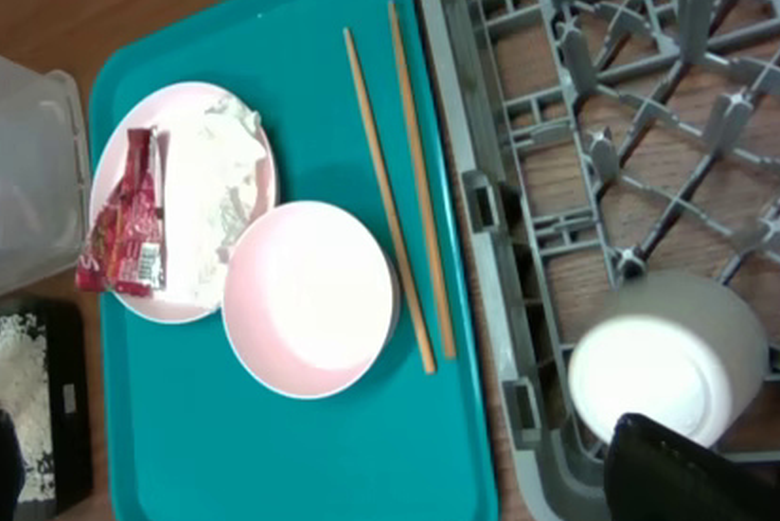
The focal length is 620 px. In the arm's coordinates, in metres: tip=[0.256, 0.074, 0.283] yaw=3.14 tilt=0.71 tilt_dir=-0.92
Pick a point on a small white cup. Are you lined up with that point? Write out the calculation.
Small white cup: pixel (671, 357)
Spot straight below the gripper: (523, 349)
Gap right in the image ≈ 0.055 m
Gap up in the image ≈ 0.001 m
Image right, in the arm's axes = (cos(yaw), sin(yaw)) = (cos(3.14), sin(3.14)) = (-1.000, 0.002)
Image up, in the arm's axes = (-sin(yaw), cos(yaw)) = (-0.002, -1.000)
Move = gap right · image right + gap up · image up = 0.055 · (-1.000, 0.002) + 0.001 · (-0.002, -1.000) = (-0.055, -0.001) m
New position = tip + move = (0.256, 0.074) + (-0.055, -0.001) = (0.201, 0.073) m
Distance to move = √((-0.055)² + (-0.001)²) = 0.055 m
Lined up (within 0.02 m)? 0.055 ≥ 0.02, so no
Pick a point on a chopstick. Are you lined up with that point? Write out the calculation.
Chopstick: pixel (351, 52)
Spot straight below the gripper: (523, 349)
Gap right in the image ≈ -0.123 m
Gap up in the image ≈ 0.191 m
Image right, in the arm's axes = (cos(yaw), sin(yaw)) = (cos(3.14), sin(3.14)) = (-1.000, 0.002)
Image up, in the arm's axes = (-sin(yaw), cos(yaw)) = (-0.002, -1.000)
Move = gap right · image right + gap up · image up = -0.123 · (-1.000, 0.002) + 0.191 · (-0.002, -1.000) = (0.123, -0.191) m
New position = tip + move = (0.256, 0.074) + (0.123, -0.191) = (0.379, -0.117) m
Distance to move = √(0.123² + (-0.191)²) = 0.227 m
Lined up (within 0.02 m)? 0.227 ≥ 0.02, so no
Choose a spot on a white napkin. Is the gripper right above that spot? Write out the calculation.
White napkin: pixel (216, 150)
Spot straight below the gripper: (523, 349)
Gap right in the image ≈ -0.230 m
Gap up in the image ≈ 0.131 m
Image right, in the arm's axes = (cos(yaw), sin(yaw)) = (cos(3.14), sin(3.14)) = (-1.000, 0.002)
Image up, in the arm's axes = (-sin(yaw), cos(yaw)) = (-0.002, -1.000)
Move = gap right · image right + gap up · image up = -0.230 · (-1.000, 0.002) + 0.131 · (-0.002, -1.000) = (0.230, -0.131) m
New position = tip + move = (0.256, 0.074) + (0.230, -0.131) = (0.486, -0.057) m
Distance to move = √(0.230² + (-0.131)²) = 0.265 m
Lined up (within 0.02 m)? 0.265 ≥ 0.02, so no
